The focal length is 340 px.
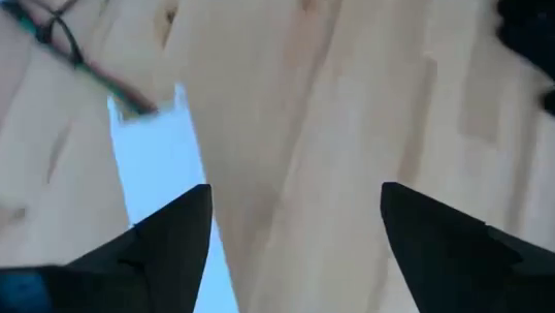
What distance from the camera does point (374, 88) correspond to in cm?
29.2

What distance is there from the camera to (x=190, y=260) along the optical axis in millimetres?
83

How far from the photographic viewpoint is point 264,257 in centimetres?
26.4

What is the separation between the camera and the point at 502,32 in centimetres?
31.9

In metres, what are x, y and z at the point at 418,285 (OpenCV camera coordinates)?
(0.036, 0.033, 0.087)

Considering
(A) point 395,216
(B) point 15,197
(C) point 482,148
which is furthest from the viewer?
(C) point 482,148

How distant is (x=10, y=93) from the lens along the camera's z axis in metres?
0.240

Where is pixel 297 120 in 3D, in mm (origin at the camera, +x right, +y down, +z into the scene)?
(17, -30, 278)

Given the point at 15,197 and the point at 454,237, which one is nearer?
the point at 454,237

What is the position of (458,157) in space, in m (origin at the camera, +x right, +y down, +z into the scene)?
(0.162, 0.001, 0.301)

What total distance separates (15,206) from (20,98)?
7.9 centimetres

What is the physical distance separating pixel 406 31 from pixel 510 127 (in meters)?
0.133

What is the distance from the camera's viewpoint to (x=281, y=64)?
278 millimetres

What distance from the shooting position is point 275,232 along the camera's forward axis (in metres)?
0.267

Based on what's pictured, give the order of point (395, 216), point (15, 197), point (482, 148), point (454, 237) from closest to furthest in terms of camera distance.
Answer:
point (454, 237) → point (395, 216) → point (15, 197) → point (482, 148)

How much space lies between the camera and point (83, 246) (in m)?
0.241

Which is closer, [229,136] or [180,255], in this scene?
[180,255]

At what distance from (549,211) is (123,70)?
15.58 inches

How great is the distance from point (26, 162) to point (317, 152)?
220mm

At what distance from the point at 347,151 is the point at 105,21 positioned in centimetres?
22.0

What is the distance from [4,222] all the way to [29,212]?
17 millimetres

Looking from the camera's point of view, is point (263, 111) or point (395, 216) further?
point (263, 111)

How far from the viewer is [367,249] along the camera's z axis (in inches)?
11.01
